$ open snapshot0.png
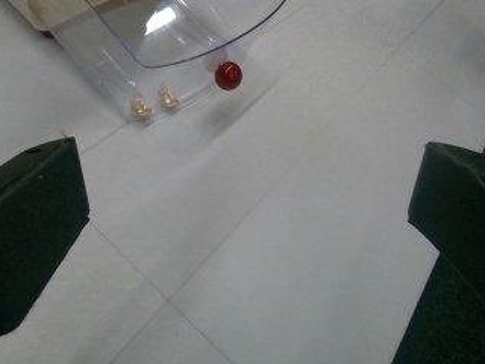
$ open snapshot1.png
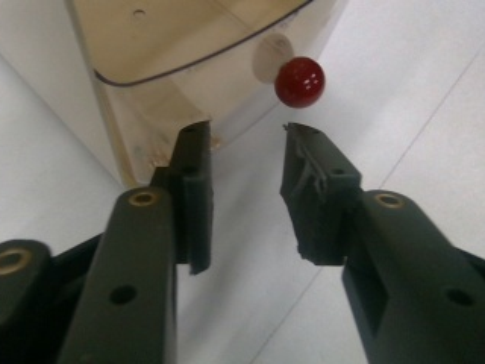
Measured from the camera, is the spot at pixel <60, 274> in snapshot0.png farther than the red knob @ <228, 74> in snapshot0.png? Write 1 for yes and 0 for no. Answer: 0
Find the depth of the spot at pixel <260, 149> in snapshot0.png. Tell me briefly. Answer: About 217 mm from the camera.
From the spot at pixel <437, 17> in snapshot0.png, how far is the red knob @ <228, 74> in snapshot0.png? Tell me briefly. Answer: The distance is about 304 mm.
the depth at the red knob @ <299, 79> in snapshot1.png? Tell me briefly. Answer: It's 109 mm away.
